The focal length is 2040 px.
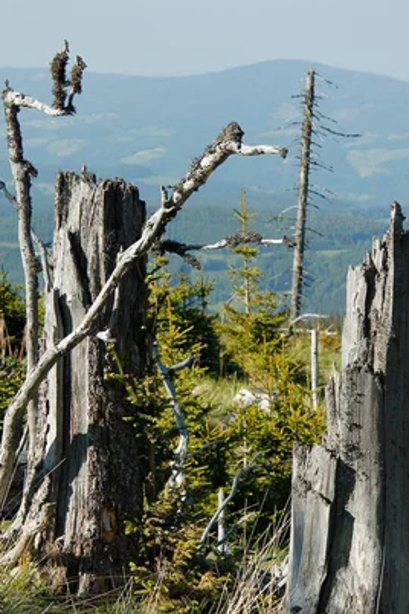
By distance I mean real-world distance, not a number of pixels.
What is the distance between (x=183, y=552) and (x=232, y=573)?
96cm

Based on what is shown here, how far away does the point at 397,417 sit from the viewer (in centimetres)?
892

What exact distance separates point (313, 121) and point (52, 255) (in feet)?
132

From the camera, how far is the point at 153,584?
12.0 m

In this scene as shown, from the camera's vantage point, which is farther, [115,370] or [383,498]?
[115,370]

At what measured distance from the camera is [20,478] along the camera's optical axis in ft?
46.3

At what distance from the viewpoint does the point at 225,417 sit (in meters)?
23.4

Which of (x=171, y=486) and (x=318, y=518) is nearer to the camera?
(x=318, y=518)

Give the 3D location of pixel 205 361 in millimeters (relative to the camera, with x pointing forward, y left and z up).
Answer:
(31087, -12, -825)

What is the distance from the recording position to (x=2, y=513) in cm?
1386

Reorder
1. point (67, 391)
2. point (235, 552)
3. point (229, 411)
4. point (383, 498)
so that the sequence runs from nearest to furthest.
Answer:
1. point (383, 498)
2. point (67, 391)
3. point (235, 552)
4. point (229, 411)

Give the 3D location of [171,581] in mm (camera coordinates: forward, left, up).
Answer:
(12204, 196, -1639)

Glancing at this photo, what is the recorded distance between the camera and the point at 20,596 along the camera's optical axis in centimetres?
1056

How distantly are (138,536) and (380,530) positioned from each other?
13.0ft

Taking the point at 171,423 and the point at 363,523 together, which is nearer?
the point at 363,523

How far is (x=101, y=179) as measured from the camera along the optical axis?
41.3ft

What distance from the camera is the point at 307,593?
9042mm

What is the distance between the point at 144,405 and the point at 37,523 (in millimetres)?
1021

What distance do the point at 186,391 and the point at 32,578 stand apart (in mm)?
3964

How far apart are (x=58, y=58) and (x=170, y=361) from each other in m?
5.37

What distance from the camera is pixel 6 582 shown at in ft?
35.6

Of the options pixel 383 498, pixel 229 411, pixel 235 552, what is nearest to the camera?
pixel 383 498

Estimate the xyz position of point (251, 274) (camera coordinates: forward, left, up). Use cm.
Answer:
(2333, -53, 37)
